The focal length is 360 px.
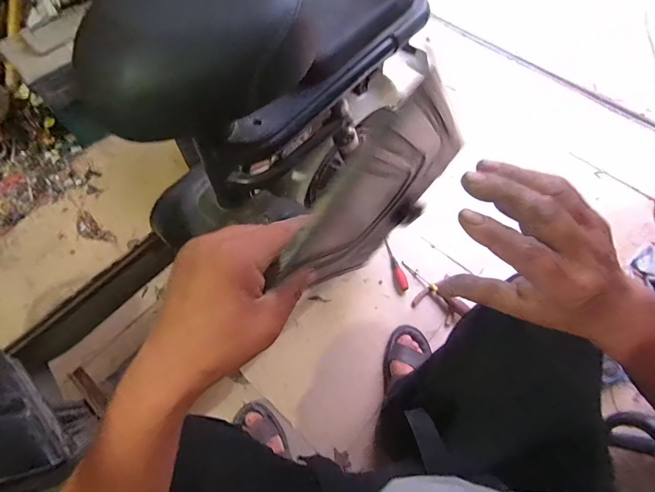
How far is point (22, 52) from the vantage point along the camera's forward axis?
95.5 cm

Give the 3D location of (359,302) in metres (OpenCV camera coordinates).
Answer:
(0.084, 0.150, 0.959)

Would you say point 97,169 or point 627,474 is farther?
point 97,169

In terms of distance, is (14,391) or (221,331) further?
(14,391)

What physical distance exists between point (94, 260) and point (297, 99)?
83.4cm

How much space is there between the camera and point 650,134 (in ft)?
4.255

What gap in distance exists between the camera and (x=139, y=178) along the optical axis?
3.647 ft

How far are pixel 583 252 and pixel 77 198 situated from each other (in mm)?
1282

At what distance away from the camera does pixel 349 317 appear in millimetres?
942

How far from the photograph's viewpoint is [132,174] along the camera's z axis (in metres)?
1.123

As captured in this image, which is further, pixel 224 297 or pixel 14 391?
pixel 14 391

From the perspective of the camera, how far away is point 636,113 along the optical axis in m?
1.330

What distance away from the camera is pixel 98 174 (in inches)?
44.82

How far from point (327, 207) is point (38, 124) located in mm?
1399

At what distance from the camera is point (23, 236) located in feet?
3.444

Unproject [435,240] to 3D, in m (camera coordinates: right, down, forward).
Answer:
(0.315, -0.015, 1.048)

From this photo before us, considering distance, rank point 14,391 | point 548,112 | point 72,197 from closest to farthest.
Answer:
point 14,391 → point 72,197 → point 548,112

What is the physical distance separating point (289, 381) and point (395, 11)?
2.574 ft

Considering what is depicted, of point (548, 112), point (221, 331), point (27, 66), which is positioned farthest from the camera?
point (548, 112)

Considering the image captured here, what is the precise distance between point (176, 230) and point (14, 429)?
37.1 cm

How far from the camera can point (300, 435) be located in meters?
0.818

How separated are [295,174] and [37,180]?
92.6 centimetres

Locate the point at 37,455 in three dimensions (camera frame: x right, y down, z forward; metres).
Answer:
(-0.423, 0.305, 0.526)
